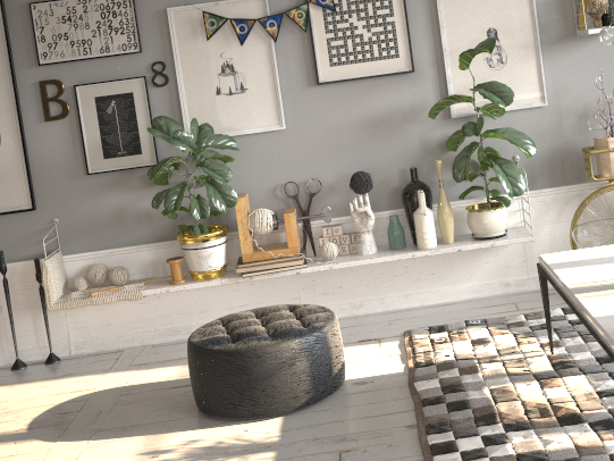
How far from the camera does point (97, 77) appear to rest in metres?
5.93

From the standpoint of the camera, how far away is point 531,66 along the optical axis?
5.78 meters

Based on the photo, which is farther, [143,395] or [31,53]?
[31,53]

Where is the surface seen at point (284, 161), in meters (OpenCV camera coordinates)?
(-0.13, -0.41, 5.97)

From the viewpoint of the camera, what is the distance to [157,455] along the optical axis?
4470mm

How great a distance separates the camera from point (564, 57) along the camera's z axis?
228 inches

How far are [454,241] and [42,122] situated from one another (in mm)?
2498

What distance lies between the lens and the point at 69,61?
5.89 m

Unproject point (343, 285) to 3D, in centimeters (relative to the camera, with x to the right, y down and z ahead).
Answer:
(22, 32, 610)

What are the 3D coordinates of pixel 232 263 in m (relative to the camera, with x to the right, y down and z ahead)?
(-0.44, 0.19, 6.10)

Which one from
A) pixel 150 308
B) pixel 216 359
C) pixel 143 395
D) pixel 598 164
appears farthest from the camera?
pixel 150 308

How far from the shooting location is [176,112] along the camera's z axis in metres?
5.95

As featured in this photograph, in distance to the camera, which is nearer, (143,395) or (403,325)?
(143,395)

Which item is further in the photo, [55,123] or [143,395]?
[55,123]

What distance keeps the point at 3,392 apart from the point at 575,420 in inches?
125

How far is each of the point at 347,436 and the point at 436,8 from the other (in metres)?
2.65

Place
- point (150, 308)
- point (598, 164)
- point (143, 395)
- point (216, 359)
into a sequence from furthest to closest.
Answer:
point (150, 308) → point (598, 164) → point (143, 395) → point (216, 359)

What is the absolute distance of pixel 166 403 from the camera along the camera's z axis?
5105 mm

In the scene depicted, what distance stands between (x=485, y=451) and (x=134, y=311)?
2864 millimetres

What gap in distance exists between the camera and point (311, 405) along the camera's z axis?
187 inches

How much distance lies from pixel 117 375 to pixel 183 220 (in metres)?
0.95

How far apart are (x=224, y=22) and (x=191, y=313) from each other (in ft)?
5.71

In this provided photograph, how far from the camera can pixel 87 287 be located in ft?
20.0
